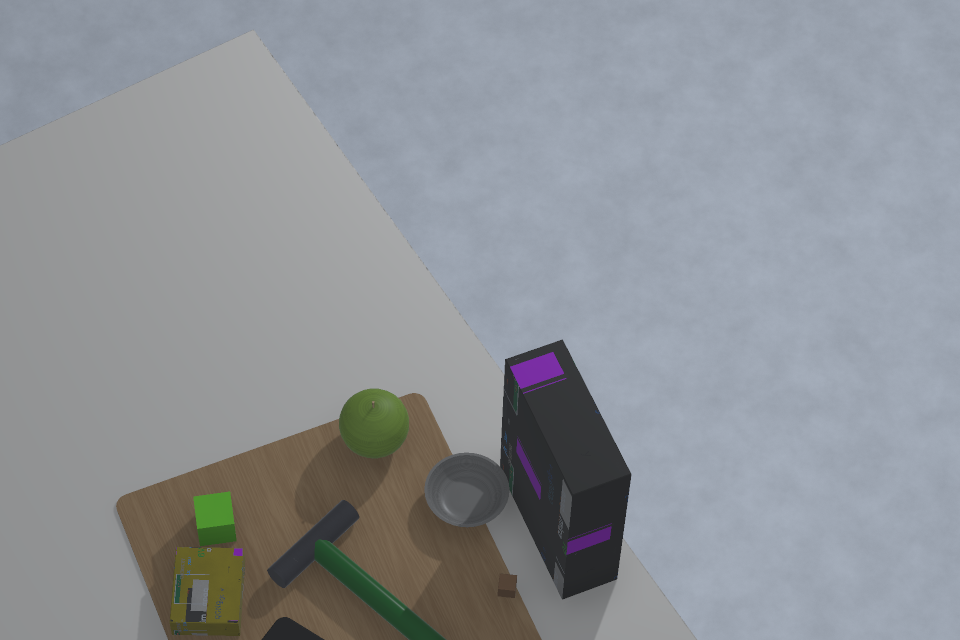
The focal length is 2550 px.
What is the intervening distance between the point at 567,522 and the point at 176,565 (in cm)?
41.7

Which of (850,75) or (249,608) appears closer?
(249,608)

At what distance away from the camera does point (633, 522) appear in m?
3.693

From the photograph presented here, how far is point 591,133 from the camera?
4072mm

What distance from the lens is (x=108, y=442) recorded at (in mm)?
2731

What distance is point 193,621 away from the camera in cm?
258.2

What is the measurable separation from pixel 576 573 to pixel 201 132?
730mm

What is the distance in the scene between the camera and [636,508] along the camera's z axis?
3705 mm

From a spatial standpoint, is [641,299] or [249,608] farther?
[641,299]

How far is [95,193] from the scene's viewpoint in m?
2.907

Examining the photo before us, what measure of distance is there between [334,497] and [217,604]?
184 millimetres

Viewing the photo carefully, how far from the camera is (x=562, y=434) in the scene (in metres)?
2.485

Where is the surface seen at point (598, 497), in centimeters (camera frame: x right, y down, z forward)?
(11.5, 17.3, 247.6)

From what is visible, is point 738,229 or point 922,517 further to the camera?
point 738,229

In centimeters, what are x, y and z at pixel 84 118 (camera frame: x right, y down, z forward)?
(-46.0, -23.5, 296.5)

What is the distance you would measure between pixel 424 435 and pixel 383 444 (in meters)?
0.075

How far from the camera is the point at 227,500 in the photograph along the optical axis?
2648 millimetres

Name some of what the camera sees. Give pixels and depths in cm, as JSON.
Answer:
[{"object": "hammer", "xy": [347, 572], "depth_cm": 262.1}, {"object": "box", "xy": [563, 469], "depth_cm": 246.4}]
